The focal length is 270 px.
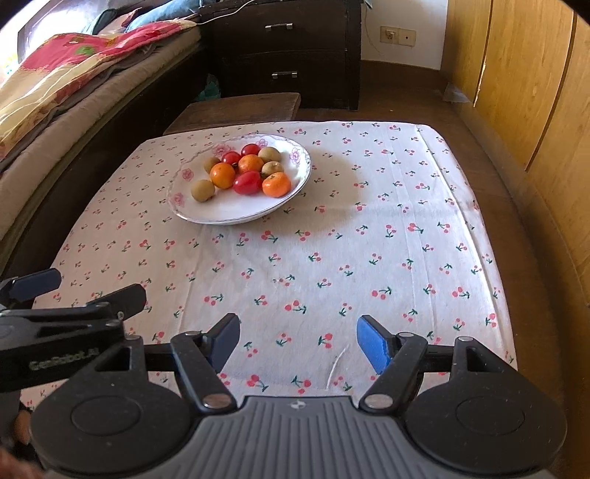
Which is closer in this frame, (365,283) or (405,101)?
(365,283)

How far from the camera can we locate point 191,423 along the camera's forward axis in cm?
4.8

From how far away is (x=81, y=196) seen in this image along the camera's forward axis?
1.283ft

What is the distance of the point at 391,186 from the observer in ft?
1.08

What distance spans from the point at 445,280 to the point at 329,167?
219mm

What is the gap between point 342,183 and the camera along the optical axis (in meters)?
0.34

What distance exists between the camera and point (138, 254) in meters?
0.30

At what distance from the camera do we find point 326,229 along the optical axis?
11.79 inches

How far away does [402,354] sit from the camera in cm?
7.9

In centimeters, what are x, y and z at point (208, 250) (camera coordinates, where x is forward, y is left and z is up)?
(29.8, 9.9, 0.6)

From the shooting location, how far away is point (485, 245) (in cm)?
26.0

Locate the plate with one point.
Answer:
(236, 215)

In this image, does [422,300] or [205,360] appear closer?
[205,360]

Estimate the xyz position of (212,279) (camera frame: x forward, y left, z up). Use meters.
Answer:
(0.275, 0.087, -0.024)

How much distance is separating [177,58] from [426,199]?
33.15 inches

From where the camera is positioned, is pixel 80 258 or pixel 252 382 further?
pixel 80 258

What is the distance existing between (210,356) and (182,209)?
0.26 metres

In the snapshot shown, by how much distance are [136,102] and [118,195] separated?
31.3 centimetres
